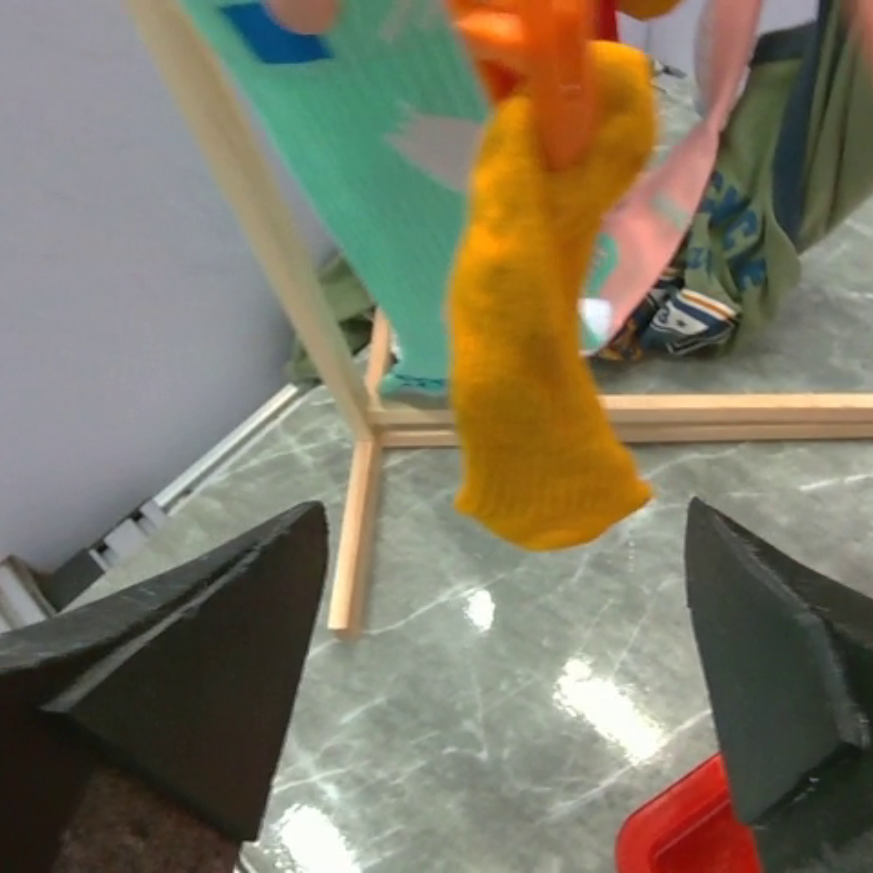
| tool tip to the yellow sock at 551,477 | 1.3 inches |
